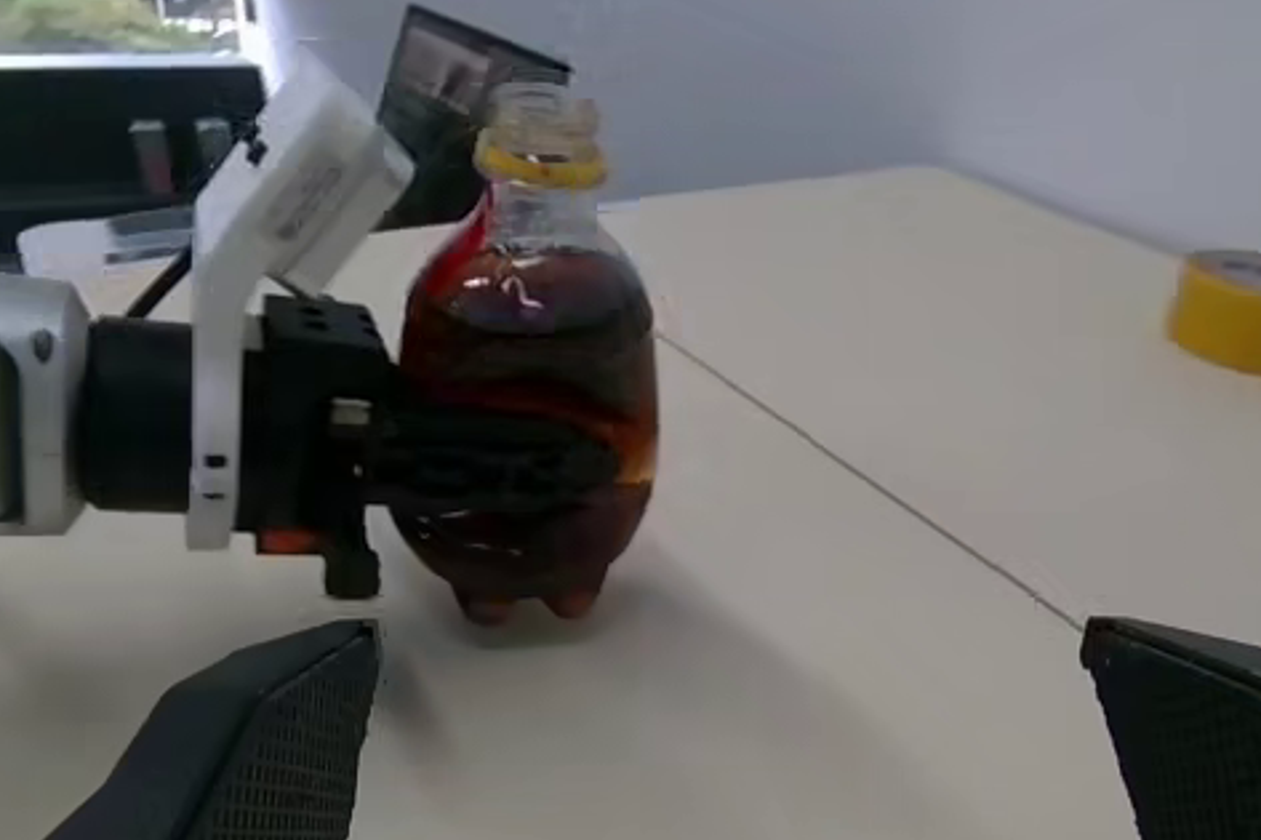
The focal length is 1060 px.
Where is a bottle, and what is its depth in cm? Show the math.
Pixel: (529, 310)
Opposite edges: (401, 351), (654, 355)
Apparent size = √((654 - 401)² + (355 - 351)²) = 253 px
Physical size ≈ 6.8 cm
Depth = focal length × physical size / apparent size = 1060 × 6.8 / 253 = 28.5 cm
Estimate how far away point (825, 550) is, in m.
0.376
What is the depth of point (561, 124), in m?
0.279
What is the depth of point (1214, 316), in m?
0.527
